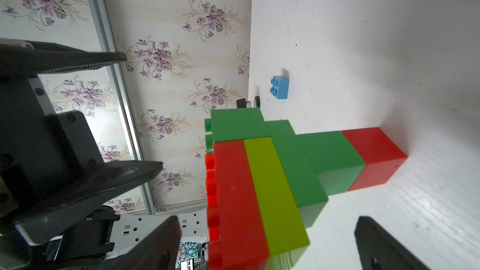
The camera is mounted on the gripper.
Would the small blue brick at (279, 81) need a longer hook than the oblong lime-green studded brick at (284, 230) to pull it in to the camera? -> yes
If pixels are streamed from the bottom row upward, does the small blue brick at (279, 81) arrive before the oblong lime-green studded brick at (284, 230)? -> no
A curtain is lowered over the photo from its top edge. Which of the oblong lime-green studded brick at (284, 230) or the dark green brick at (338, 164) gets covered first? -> the dark green brick
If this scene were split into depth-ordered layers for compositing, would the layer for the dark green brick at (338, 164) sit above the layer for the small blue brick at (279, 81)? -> yes
